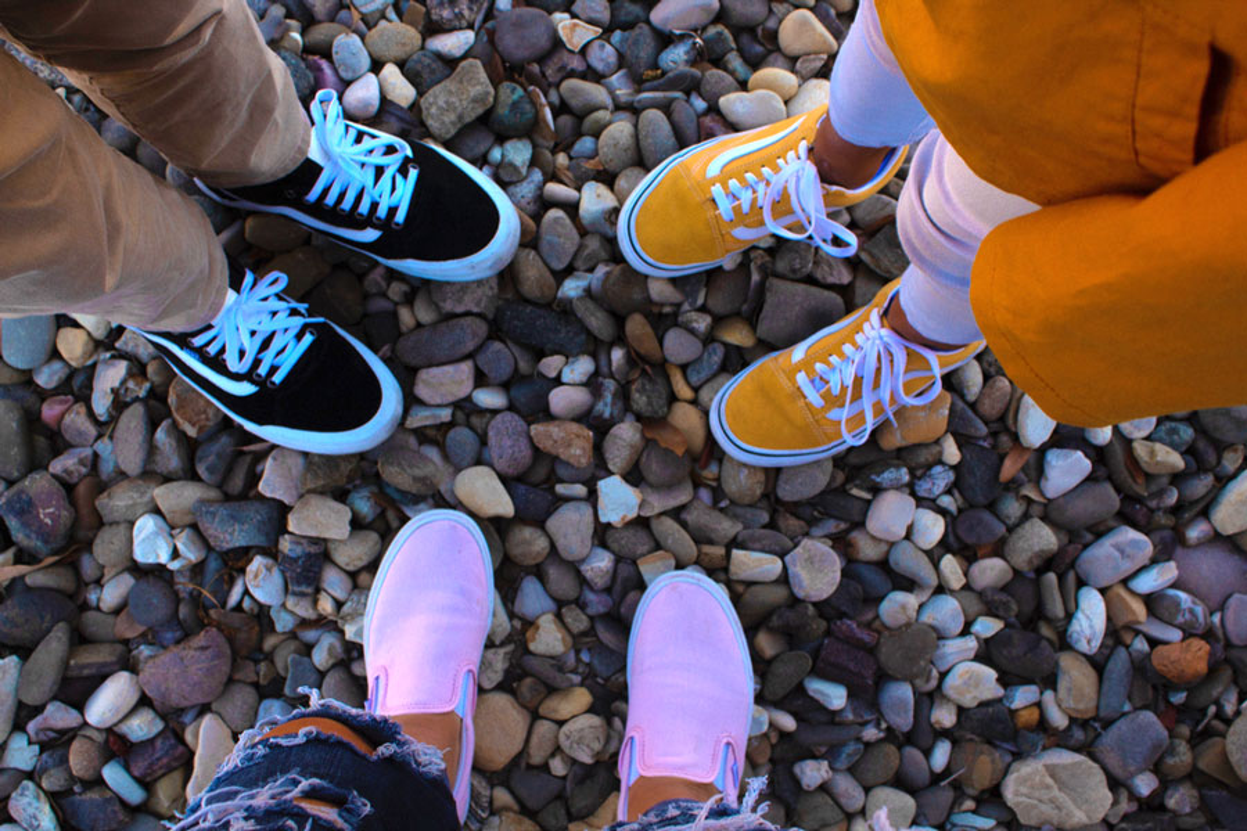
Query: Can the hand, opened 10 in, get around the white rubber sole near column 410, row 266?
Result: yes
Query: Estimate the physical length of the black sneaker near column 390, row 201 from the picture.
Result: about 10.5 in
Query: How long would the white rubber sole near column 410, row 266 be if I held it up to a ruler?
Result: about 10.8 in
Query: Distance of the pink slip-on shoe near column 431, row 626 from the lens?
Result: about 27.6 in
